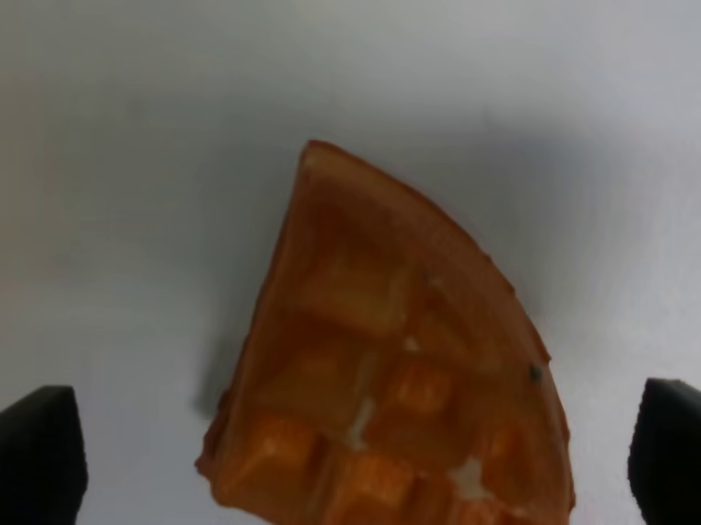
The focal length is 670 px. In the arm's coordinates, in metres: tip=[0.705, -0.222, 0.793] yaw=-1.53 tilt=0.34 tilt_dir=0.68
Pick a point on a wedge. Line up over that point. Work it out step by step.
Wedge: at (394, 383)
Spot straight below the gripper: (373, 411)
Offset right in the image ≈ 0.003 m
Offset up in the image ≈ 0.006 m
Image right, in the arm's axes = (cos(yaw), sin(yaw)) = (cos(-1.53), sin(-1.53)) = (0.041, -0.999)
Image up, in the arm's axes = (-sin(yaw), cos(yaw)) = (0.999, 0.041)
Move = offset right × image right + offset up × image up = 0.003 × (0.041, -0.999) + 0.006 × (0.999, 0.041) = (0.006, -0.003) m
New position = tip + move = (0.705, -0.222) + (0.006, -0.003) = (0.711, -0.225) m
Distance to move = √(0.006² + (-0.003)²) = 0.007 m
Lined up to begin with (within 0.02 m)? 0.007 < 0.02, so yes
